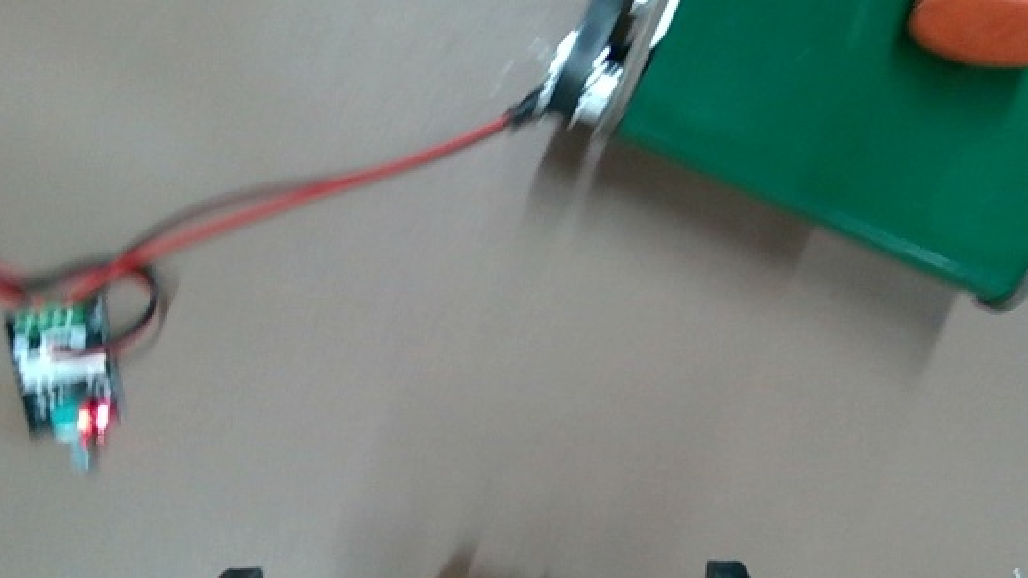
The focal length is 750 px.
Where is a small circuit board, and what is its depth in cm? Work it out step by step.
Pixel: (64, 363)
Edges: (53, 306), (86, 471)
Size in the image = sqrt((86 - 53)^2 + (471 - 306)^2) = 168 px
Actual size: about 6.9 cm
Depth = focal length * actual size / size in the image = 750 * 6.9 / 168 = 30.8 cm
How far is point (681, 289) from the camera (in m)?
0.316
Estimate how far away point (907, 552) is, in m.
0.328
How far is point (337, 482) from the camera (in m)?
0.311
